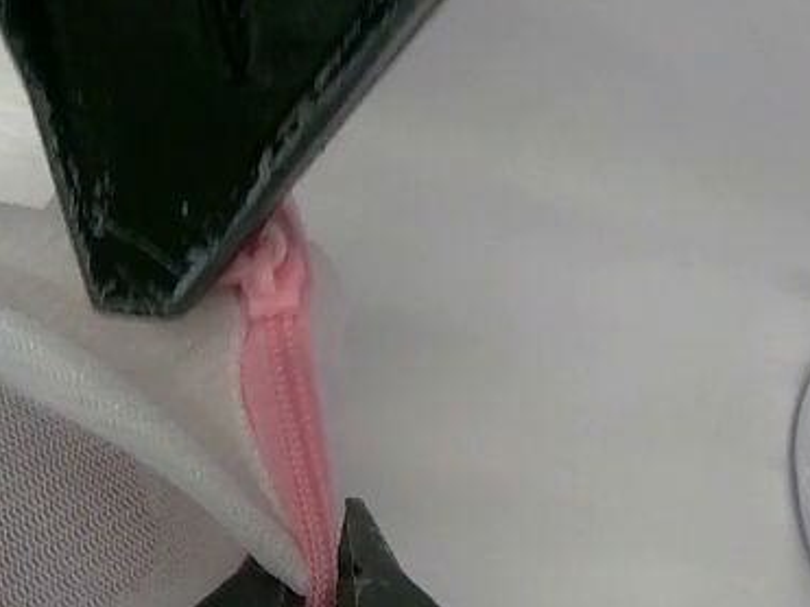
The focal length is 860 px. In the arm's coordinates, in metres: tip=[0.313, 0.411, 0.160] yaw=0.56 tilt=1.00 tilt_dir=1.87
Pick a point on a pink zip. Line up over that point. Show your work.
Pink zip: at (287, 391)
Spot straight below the gripper: (162, 501)
Error right in the image ≈ -0.020 m, ignoring height (the point only appears right of the landing spot because of the viewpoint)
Error up in the image ≈ 0.019 m
Image right, in the arm's axes = (cos(yaw), sin(yaw)) = (cos(0.56), sin(0.56)) = (0.847, 0.531)
Image up, in the arm's axes = (-sin(yaw), cos(yaw)) = (-0.531, 0.847)
Move = error right * image right + error up * image up = -0.020 * (0.847, 0.531) + 0.019 * (-0.531, 0.847) = (-0.027, 0.005) m
New position = tip + move = (0.313, 0.411) + (-0.027, 0.005) = (0.286, 0.416) m
Distance to move = sqrt((-0.027)^2 + 0.005^2) = 0.027 m
Lined up already (within 0.02 m)? 0.027 >= 0.02, so no
